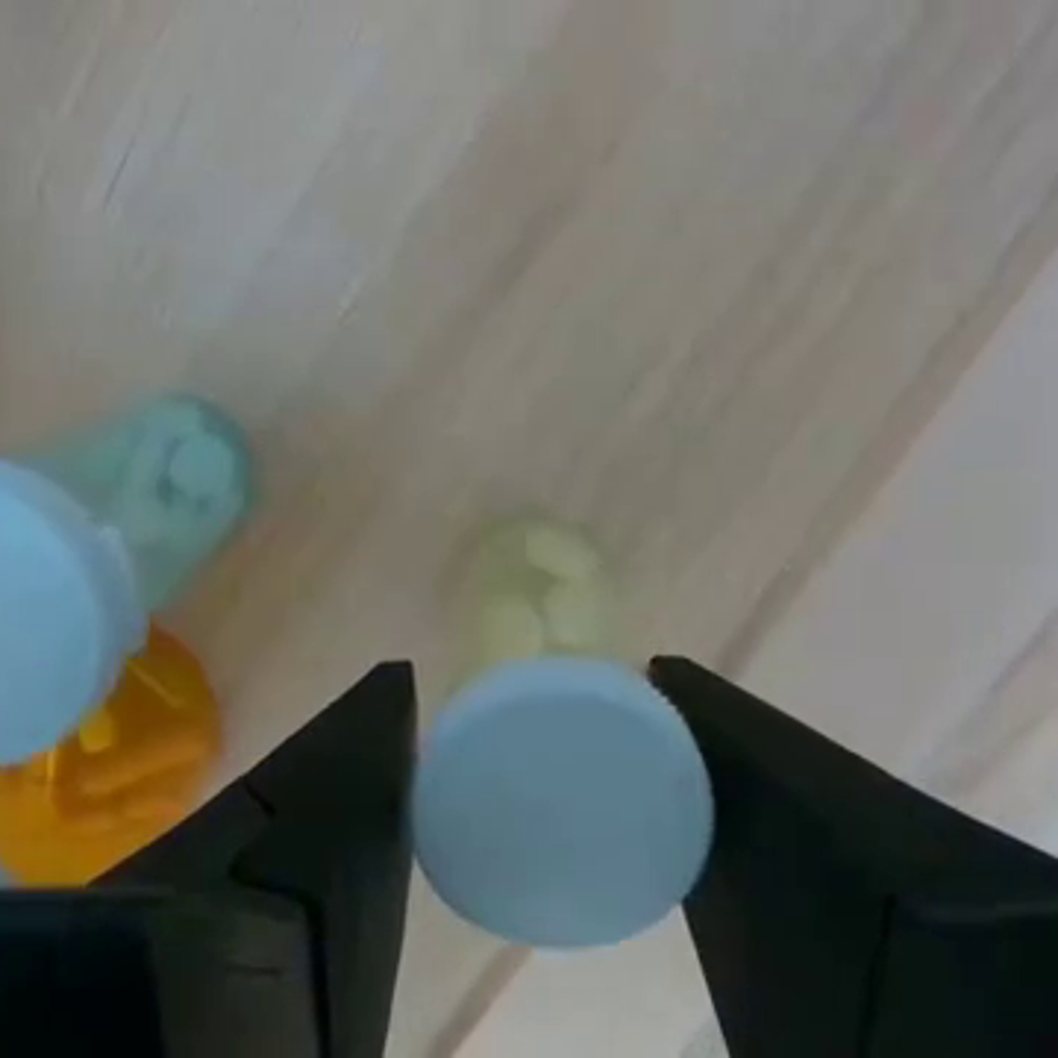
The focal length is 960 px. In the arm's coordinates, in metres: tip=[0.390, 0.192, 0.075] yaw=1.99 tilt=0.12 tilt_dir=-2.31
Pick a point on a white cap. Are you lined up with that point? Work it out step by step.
White cap: pixel (565, 800)
Spot straight below the gripper: (529, 704)
Offset right in the image ≈ 0.003 m
Offset up in the image ≈ 0.002 m
Image right, in the arm's axes = (cos(yaw), sin(yaw)) = (cos(1.99), sin(1.99)) = (-0.407, 0.913)
Image up, in the arm's axes = (-sin(yaw), cos(yaw)) = (-0.913, -0.407)
Move = offset right × image right + offset up × image up = 0.003 × (-0.407, 0.913) + 0.002 × (-0.913, -0.407) = (-0.003, 0.002) m
New position = tip + move = (0.390, 0.192) + (-0.003, 0.002) = (0.387, 0.194) m
Distance to move = √((-0.003)² + 0.002²) = 0.004 m
Lined up (within 0.02 m)? 0.004 < 0.02, so yes
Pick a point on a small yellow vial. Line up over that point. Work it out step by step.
Small yellow vial: pixel (518, 589)
Spot straight below the gripper: (529, 704)
Offset right in the image ≈ 0.000 m
Offset up in the image ≈ 0.005 m
Image right, in the arm's axes = (cos(yaw), sin(yaw)) = (cos(1.99), sin(1.99)) = (-0.407, 0.913)
Image up, in the arm's axes = (-sin(yaw), cos(yaw)) = (-0.913, -0.407)
Move = offset right × image right + offset up × image up = 0.000 × (-0.407, 0.913) + 0.005 × (-0.913, -0.407) = (-0.005, -0.002) m
New position = tip + move = (0.390, 0.192) + (-0.005, -0.002) = (0.385, 0.190) m
Distance to move = √((-0.005)² + (-0.002)²) = 0.005 m
Already lined up (within 0.02 m)? 0.005 < 0.02, so yes
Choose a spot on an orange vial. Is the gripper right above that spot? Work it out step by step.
Orange vial: pixel (95, 771)
Spot straight below the gripper: (529, 704)
Offset right in the image ≈ -0.062 m
Offset up in the image ≈ -0.022 m
Image right, in the arm's axes = (cos(yaw), sin(yaw)) = (cos(1.99), sin(1.99)) = (-0.407, 0.913)
Image up, in the arm's axes = (-sin(yaw), cos(yaw)) = (-0.913, -0.407)
Move = offset right × image right + offset up × image up = -0.062 × (-0.407, 0.913) + (-0.022) × (-0.913, -0.407) = (0.045, -0.048) m
New position = tip + move = (0.390, 0.192) + (0.045, -0.048) = (0.435, 0.144) m
Distance to move = √(0.045² + (-0.048)²) = 0.066 m
Lined up (within 0.02 m)? 0.066 ≥ 0.02, so no
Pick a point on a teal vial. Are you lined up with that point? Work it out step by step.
Teal vial: pixel (174, 468)
Spot straight below the gripper: (529, 704)
Offset right in the image ≈ -0.045 m
Offset up in the image ≈ 0.024 m
Image right, in the arm's axes = (cos(yaw), sin(yaw)) = (cos(1.99), sin(1.99)) = (-0.407, 0.913)
Image up, in the arm's axes = (-sin(yaw), cos(yaw)) = (-0.913, -0.407)
Move = offset right × image right + offset up × image up = -0.045 × (-0.407, 0.913) + 0.024 × (-0.913, -0.407) = (-0.004, -0.051) m
New position = tip + move = (0.390, 0.192) + (-0.004, -0.051) = (0.386, 0.141) m
Distance to move = √((-0.004)² + (-0.051)²) = 0.051 m
Lined up (within 0.02 m)? 0.051 ≥ 0.02, so no
